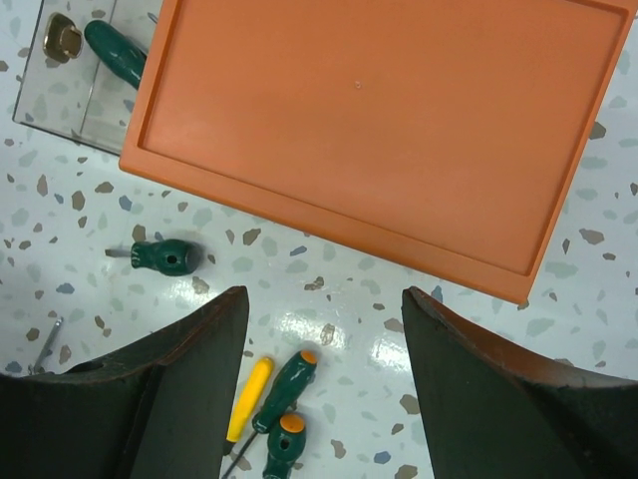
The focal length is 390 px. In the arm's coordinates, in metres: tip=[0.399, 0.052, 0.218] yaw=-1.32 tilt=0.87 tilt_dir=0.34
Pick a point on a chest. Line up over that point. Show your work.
Chest: at (379, 130)
Spot straight below the gripper: (349, 262)
Gap right in the picture ~ 0.024 m
Gap up in the picture ~ 0.077 m
Picture right, in the arm's axes = (cos(yaw), sin(yaw)) = (cos(-1.32), sin(-1.32)) = (0.248, -0.969)
Picture up, in the arm's axes = (-sin(yaw), cos(yaw)) = (0.969, 0.248)
Move = gap right * picture right + gap up * picture up = 0.024 * (0.248, -0.969) + 0.077 * (0.969, 0.248) = (0.081, -0.004) m
Goal = tip + move = (0.399, 0.052) + (0.081, -0.004) = (0.480, 0.048) m
Distance to move = sqrt(0.081**2 + (-0.004)**2) = 0.081 m
Lined up already (within 0.02 m)? 0.081 >= 0.02, so no
